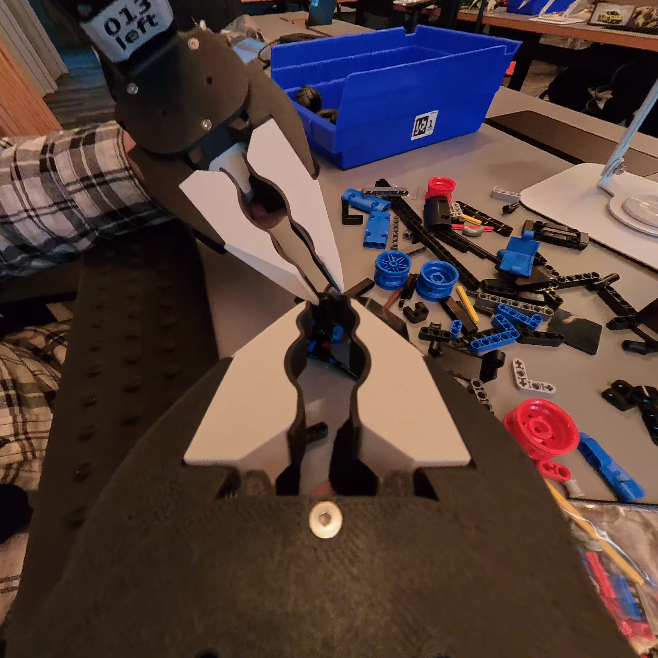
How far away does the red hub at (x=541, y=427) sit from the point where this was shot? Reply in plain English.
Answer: The red hub at (x=541, y=427) sits 16.2 cm from the camera.
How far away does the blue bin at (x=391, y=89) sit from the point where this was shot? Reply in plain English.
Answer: The blue bin at (x=391, y=89) sits 33.0 cm from the camera.
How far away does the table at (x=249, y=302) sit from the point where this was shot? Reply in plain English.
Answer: The table at (x=249, y=302) sits 24.3 cm from the camera.
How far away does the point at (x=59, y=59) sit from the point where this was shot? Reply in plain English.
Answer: The point at (x=59, y=59) sits 384.9 cm from the camera.
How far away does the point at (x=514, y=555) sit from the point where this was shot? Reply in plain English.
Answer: The point at (x=514, y=555) sits 4.5 cm from the camera.
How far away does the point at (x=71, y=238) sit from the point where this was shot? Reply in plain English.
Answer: The point at (x=71, y=238) sits 23.8 cm from the camera.
